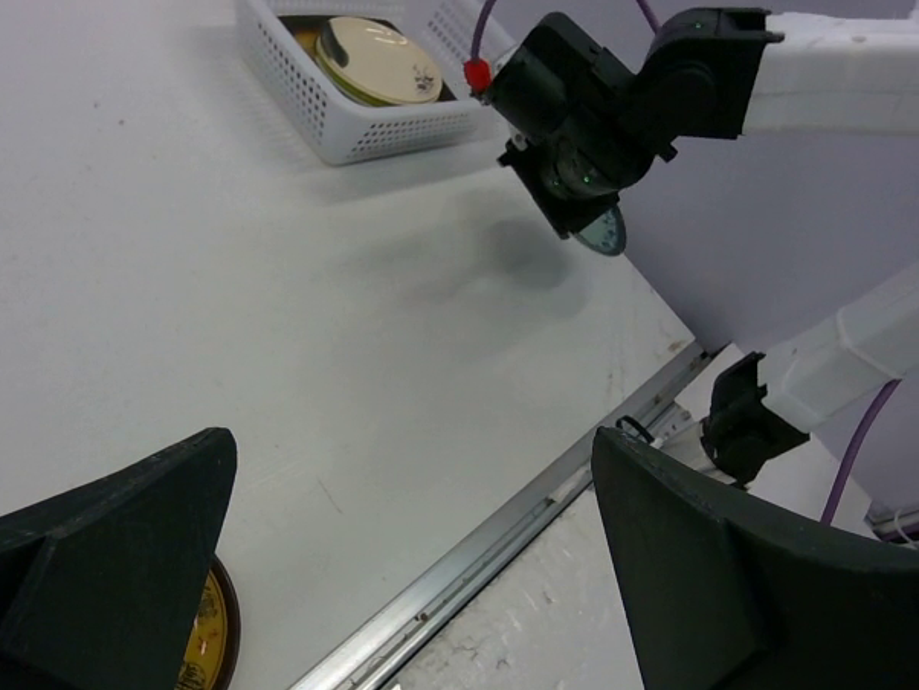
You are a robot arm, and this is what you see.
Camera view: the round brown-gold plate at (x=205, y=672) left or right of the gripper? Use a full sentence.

To grasp the round brown-gold plate at (x=205, y=672), the jaws have to slide left.

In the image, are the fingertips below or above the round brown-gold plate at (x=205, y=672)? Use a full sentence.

In the image, the fingertips are above the round brown-gold plate at (x=205, y=672).

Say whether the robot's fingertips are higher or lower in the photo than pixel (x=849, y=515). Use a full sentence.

The robot's fingertips are higher in the photo.

